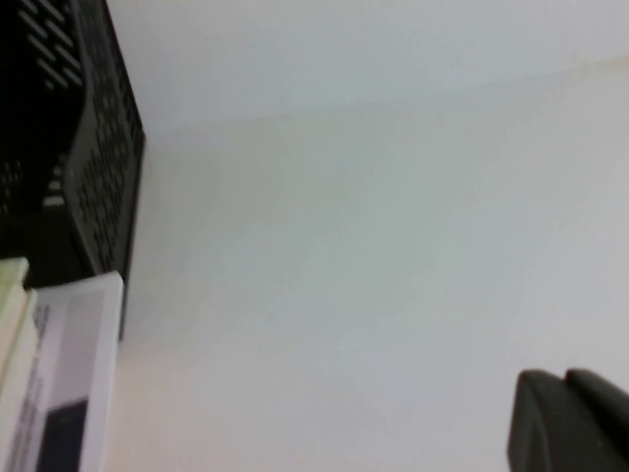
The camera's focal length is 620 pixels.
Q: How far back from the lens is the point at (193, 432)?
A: 32.0 cm
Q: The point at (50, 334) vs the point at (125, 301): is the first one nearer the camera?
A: yes
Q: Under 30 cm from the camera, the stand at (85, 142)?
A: no
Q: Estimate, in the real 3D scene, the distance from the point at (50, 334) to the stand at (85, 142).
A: 12.8 cm
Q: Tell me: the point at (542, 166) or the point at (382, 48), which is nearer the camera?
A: the point at (542, 166)
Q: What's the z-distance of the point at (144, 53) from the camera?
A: 55.2 cm
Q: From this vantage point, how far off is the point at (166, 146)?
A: 57.1 cm
